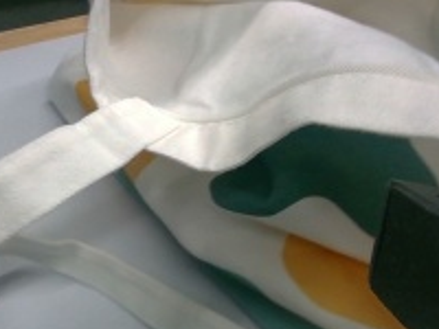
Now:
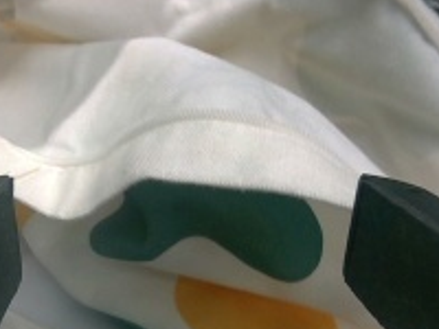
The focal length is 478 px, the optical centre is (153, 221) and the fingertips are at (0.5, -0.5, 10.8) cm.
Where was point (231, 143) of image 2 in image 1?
[397, 94]
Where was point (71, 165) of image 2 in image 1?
[211, 121]
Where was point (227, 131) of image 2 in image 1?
[390, 83]
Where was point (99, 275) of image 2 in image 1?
[212, 227]
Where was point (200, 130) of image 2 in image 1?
[361, 81]
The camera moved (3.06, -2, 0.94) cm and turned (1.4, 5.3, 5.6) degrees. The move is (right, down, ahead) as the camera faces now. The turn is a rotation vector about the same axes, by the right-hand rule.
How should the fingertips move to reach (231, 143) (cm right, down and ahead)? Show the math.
Match in image 1: (397, 94)
Lens distortion: small
Without the rotation = (397, 94) rotated by (-1.4, -5.3, -5.6) degrees = (330, 91)
Disparity in x = 330 − 231 = 99 px
Pixels from centre = 330 − 153 = 177 px
Depth = (focal length × move right − pixels from centre × move ahead) / disparity = (478 × 3.06 − 177 × 0.94) / 99 = (1462.68 − 166.38) / 99 = 1296.3 / 99 = 13.1 cm
Right of the camera = (x − centre x) × depth / focal length = (231 − 153) × 13.1 / 478 = 2.1 cm
Down from the camera = (y − centre y) × depth / focal length = (143 − 221) × 13.1 / 478 = -2.1 cm
Offset = (right, down, depth) − fingertips = (2.1, -2.1, 13.1) − (0.5, -0.5, 10.8) = (1.6, -1.6, 2.3) cm
Between the fingers? no
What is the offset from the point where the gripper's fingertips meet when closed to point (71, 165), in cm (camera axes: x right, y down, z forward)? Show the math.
Match in image 1: (211, 121)
Lens distortion: small
Without the rotation = (211, 121) rotated by (-1.4, -5.3, -5.6) degrees = (157, 131)
Disparity in x = 157 − 71 = 86 px
Pixels from centre = 157 − 153 = 4 px
Depth = (focal length × move right − pixels from centre × move ahead) / disparity = (478 × 3.06 − 4 × 0.94) / 86 = (1462.68 − 3.76) / 86 = 1458.92 / 86 = 17.0 cm
Right of the camera = (x − centre x) × depth / focal length = (71 − 153) × 17.0 / 478 = -2.9 cm
Down from the camera = (y − centre y) × depth / focal length = (165 − 221) × 17.0 / 478 = -2.0 cm
Offset = (right, down, depth) − fingertips = (-2.9, -2.0, 17.0) − (0.5, -0.5, 10.8) = (-3.4, -1.5, 6.2) cm
Between the fingers? no
